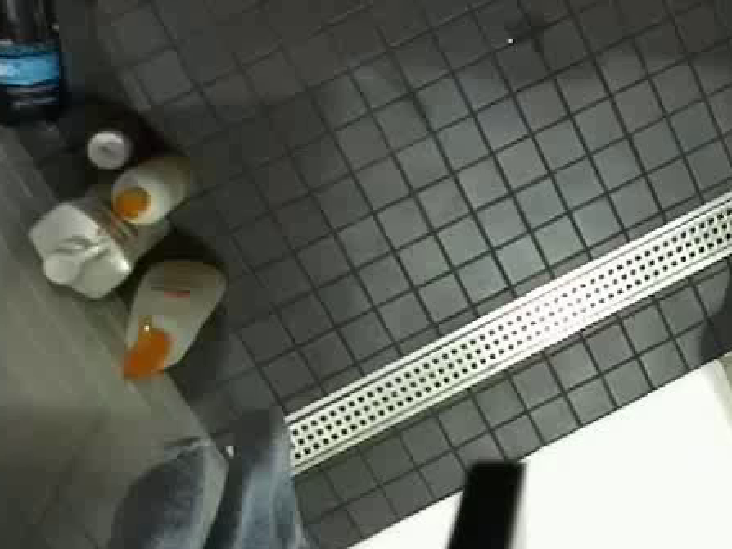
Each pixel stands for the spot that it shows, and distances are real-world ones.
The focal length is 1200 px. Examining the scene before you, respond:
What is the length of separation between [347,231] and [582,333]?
0.960 feet

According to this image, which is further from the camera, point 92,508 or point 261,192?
point 261,192

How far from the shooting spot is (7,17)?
3.985 feet

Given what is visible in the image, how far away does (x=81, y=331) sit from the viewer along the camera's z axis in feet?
3.859

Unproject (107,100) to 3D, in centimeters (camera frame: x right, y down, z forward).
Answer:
(-25.7, -17.6, 135.4)

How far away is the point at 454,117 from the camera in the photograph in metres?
1.363

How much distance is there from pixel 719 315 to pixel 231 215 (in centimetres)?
57.0

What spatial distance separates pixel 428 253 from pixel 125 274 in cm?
34.5

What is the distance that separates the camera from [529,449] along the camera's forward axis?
4.692 ft

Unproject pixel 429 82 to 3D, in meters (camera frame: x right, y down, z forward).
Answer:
(0.073, -0.209, 1.358)

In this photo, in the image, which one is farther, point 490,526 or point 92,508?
point 92,508

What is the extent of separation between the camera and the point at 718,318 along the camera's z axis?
1398mm

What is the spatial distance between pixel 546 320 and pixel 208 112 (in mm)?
431

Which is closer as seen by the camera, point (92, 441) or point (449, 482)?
point (92, 441)

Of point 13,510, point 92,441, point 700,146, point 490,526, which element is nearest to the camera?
point 490,526

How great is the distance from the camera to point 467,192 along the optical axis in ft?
4.522

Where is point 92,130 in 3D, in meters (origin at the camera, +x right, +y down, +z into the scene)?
(-0.266, -0.142, 1.324)

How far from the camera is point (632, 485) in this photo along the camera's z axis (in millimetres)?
1429

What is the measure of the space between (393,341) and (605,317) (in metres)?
0.248

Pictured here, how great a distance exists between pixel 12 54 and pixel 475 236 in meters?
0.492

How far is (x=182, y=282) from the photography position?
129.4 centimetres

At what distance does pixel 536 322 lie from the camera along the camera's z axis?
4.605 feet

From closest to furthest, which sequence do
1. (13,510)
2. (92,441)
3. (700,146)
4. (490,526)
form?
(490,526) < (13,510) < (92,441) < (700,146)
